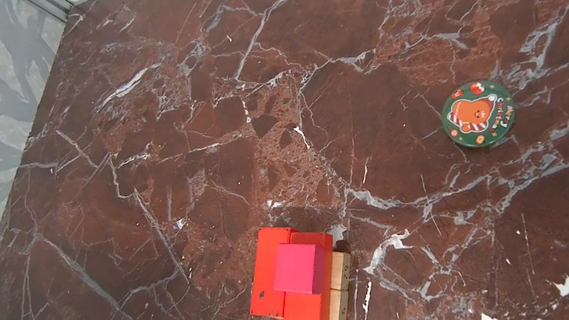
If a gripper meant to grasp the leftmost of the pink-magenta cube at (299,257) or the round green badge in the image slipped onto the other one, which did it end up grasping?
The round green badge.

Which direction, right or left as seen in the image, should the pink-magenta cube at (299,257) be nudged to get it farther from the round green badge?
Left.

